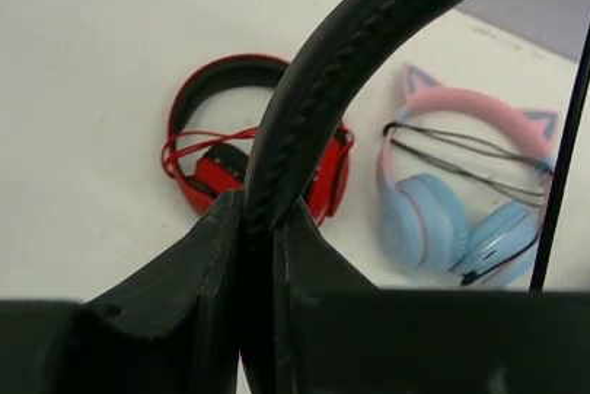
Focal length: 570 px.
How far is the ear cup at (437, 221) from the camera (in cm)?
48.0
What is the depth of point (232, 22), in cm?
61.8
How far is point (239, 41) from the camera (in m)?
0.61
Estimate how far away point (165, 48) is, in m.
0.60
